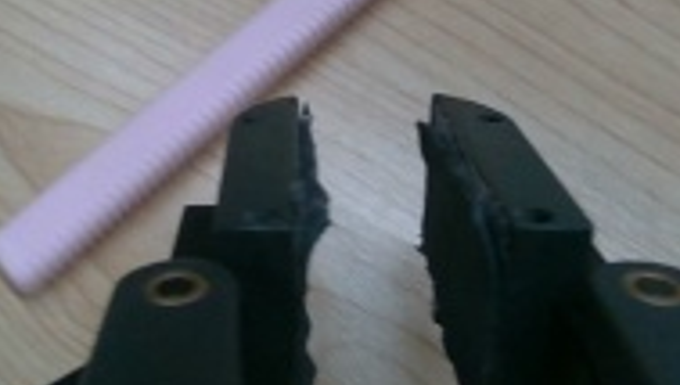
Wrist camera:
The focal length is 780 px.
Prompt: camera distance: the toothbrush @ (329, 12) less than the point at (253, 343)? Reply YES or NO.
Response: NO.

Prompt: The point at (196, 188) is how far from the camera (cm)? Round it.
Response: 14 centimetres.

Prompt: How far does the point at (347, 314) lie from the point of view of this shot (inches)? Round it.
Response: 5 inches.

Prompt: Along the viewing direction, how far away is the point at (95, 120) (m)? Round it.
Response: 0.14 metres.

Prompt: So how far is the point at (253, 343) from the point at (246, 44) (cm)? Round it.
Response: 8 centimetres.

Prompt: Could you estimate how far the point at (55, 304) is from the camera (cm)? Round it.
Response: 13 centimetres.

